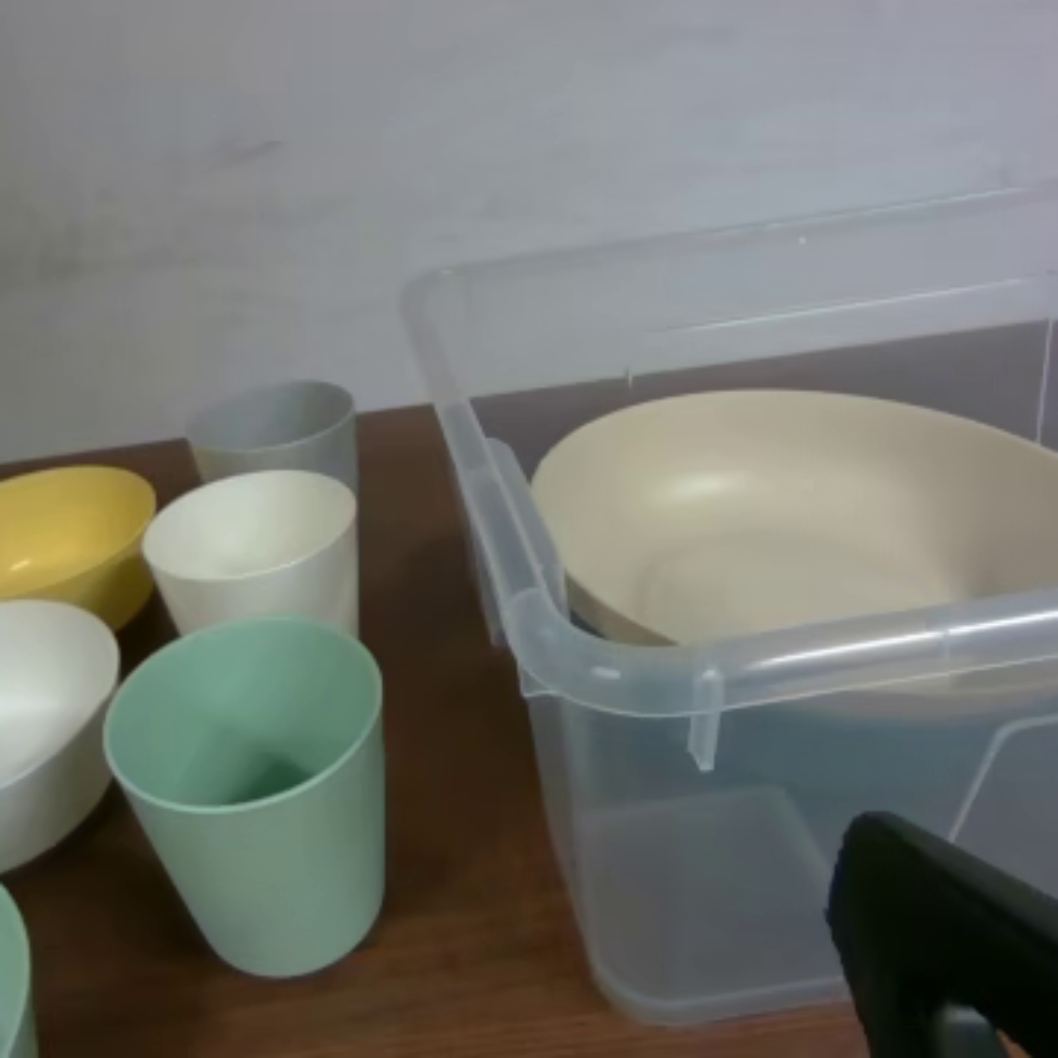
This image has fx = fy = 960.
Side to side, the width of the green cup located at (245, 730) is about 6.3 centimeters.
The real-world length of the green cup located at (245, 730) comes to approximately 9.7 centimeters.
